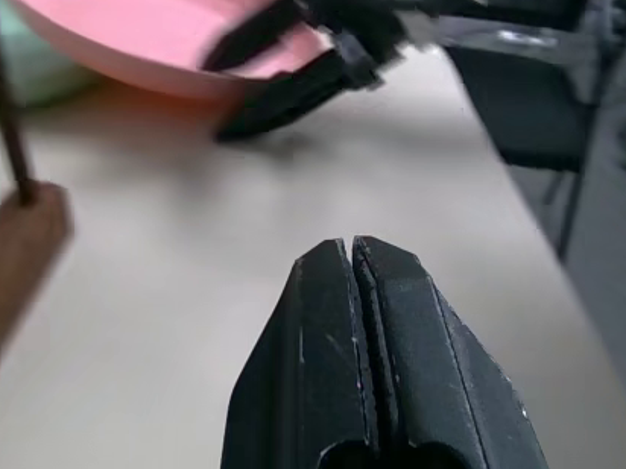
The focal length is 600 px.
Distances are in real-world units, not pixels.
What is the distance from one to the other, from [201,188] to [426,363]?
207 mm

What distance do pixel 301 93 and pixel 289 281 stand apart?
0.218 m

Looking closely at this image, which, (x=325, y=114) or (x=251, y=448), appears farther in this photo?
(x=325, y=114)

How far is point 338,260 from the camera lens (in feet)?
0.278

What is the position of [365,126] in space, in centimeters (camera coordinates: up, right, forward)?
(5.8, 2.8, 32.1)

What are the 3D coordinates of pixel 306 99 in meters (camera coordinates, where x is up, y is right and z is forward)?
(0.066, -0.004, 0.289)

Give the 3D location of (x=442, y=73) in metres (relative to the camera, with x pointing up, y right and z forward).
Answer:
(0.106, 0.085, 0.392)

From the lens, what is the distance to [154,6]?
39.9 centimetres

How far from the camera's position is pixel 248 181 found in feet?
0.887

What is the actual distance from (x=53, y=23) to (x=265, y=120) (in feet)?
0.359

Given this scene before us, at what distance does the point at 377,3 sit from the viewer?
10.04 inches

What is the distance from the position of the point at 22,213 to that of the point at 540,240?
20.4 cm

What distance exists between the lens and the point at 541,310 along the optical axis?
0.220 m

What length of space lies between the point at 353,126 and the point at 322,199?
2.91 inches

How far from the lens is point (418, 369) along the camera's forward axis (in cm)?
6.7

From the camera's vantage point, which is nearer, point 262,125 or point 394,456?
point 394,456

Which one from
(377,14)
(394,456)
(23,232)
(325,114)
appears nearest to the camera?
(394,456)

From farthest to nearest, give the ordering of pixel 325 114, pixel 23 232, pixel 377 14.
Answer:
1. pixel 325 114
2. pixel 377 14
3. pixel 23 232

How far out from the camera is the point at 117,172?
0.882ft

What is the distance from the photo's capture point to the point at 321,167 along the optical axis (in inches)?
11.15

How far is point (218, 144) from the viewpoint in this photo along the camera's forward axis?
29.4 cm

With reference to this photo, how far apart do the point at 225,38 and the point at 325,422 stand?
0.275m

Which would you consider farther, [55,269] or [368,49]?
[368,49]
